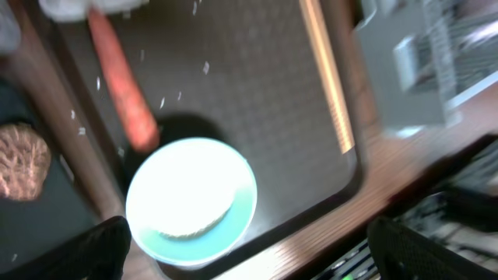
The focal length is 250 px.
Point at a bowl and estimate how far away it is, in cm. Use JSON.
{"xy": [194, 251], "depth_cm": 25.5}
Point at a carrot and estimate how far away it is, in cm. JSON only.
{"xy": [138, 124], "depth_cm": 23.0}
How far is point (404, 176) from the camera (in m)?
0.405
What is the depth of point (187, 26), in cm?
26.0
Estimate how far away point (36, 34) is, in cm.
21.5
